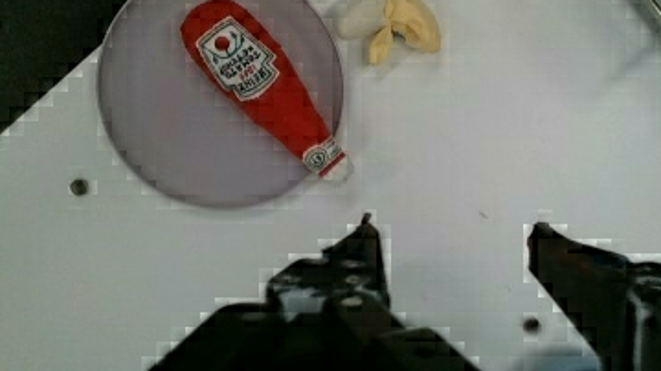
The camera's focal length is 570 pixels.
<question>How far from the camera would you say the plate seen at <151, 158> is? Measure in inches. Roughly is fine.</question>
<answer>About 22 in</answer>
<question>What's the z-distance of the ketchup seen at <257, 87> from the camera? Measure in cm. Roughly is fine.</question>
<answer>About 53 cm</answer>
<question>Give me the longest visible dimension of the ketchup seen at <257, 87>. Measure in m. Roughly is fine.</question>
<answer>About 0.22 m</answer>
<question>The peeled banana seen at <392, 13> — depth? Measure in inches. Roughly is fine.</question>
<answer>About 22 in</answer>
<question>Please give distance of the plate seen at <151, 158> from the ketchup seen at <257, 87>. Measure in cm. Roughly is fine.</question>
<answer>About 13 cm</answer>
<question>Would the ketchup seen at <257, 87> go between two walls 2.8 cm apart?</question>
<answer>No</answer>
